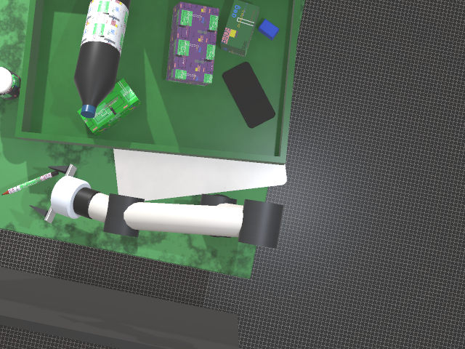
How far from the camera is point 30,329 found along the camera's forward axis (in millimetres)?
1747

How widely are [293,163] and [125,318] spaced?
0.832 meters

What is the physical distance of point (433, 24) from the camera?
8.666 feet

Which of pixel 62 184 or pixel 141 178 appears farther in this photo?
pixel 141 178

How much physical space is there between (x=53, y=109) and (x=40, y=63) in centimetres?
11.1

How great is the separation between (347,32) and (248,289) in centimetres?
88.7

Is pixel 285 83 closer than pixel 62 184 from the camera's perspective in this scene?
No

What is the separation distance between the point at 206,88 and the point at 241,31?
159 millimetres

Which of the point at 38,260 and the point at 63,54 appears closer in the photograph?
the point at 63,54

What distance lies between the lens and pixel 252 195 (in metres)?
1.866

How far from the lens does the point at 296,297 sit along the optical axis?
2.598 meters

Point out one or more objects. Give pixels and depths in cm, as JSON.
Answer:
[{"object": "block", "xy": [268, 29], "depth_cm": 184.7}, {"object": "box", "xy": [240, 27], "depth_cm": 180.4}]

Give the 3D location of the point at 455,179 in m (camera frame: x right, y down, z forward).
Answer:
(0.717, 0.015, 2.617)

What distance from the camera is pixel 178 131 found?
1870mm

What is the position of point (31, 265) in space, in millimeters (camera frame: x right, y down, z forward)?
(-642, 289, 2604)

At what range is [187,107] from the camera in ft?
6.143

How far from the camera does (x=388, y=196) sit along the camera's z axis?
102.92 inches

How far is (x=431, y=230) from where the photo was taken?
2.609m
